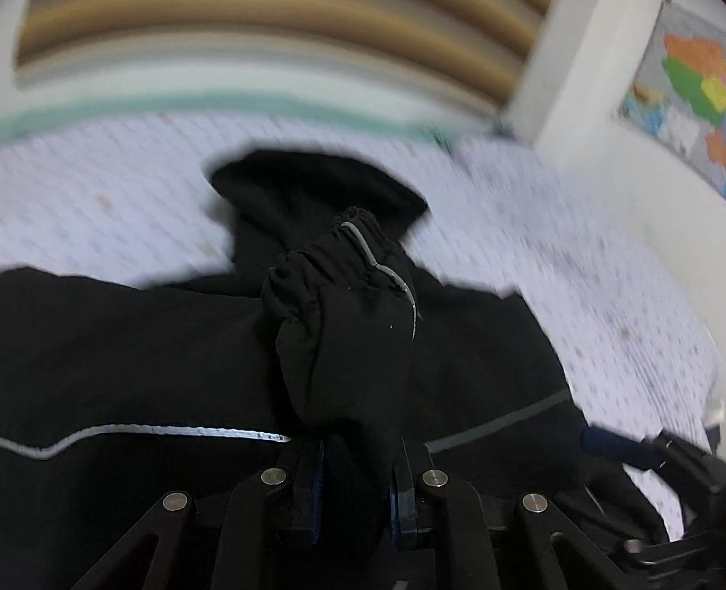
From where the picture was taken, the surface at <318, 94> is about 730 mm away.
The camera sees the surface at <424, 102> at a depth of 829 mm.
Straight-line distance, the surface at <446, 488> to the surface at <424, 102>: 991 mm.
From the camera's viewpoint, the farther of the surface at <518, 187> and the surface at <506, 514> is the surface at <518, 187>.
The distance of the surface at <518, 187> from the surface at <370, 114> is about 441 mm.
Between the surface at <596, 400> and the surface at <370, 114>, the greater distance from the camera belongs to the surface at <370, 114>.
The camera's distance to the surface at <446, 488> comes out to 69 mm.
